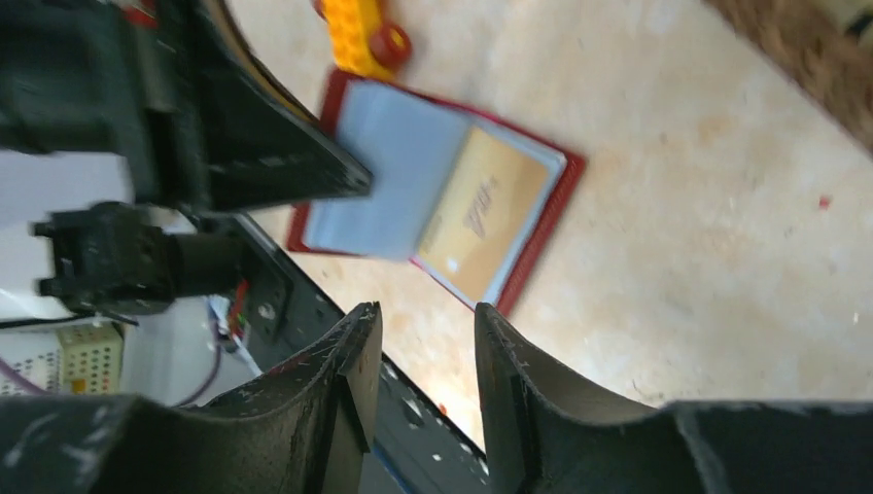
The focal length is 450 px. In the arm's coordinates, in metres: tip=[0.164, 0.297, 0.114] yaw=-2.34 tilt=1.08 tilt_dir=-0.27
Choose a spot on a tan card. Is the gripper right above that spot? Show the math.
Tan card: at (498, 179)
Where the gripper would land: (563, 293)
Gap right in the picture ≈ -0.032 m
Gap up in the picture ≈ 0.060 m
Picture right, in the arm's axes = (cos(yaw), sin(yaw)) = (cos(-2.34), sin(-2.34)) = (-0.696, -0.718)
Picture up, in the arm's axes = (-sin(yaw), cos(yaw)) = (0.718, -0.696)
Move = gap right × picture right + gap up × picture up = -0.032 × (-0.696, -0.718) + 0.060 × (0.718, -0.696) = (0.065, -0.019) m
New position = tip + move = (0.164, 0.297) + (0.065, -0.019) = (0.229, 0.278) m
Length of the move = √(0.065² + (-0.019)²) = 0.068 m
Lined up (within 0.02 m)? 0.068 ≥ 0.02, so no
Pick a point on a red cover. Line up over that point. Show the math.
Red cover: at (341, 77)
Where the gripper would land: (563, 293)
Gap right in the picture ≈ -0.070 m
Gap up in the picture ≈ 0.103 m
Picture right, in the arm's axes = (cos(yaw), sin(yaw)) = (cos(-2.34), sin(-2.34)) = (-0.696, -0.718)
Picture up, in the arm's axes = (-sin(yaw), cos(yaw)) = (0.718, -0.696)
Move = gap right × picture right + gap up × picture up = -0.070 × (-0.696, -0.718) + 0.103 × (0.718, -0.696) = (0.123, -0.021) m
New position = tip + move = (0.164, 0.297) + (0.123, -0.021) = (0.287, 0.276) m
Length of the move = √(0.123² + (-0.021)²) = 0.125 m
Lined up already (within 0.02 m)? 0.125 ≥ 0.02, so no
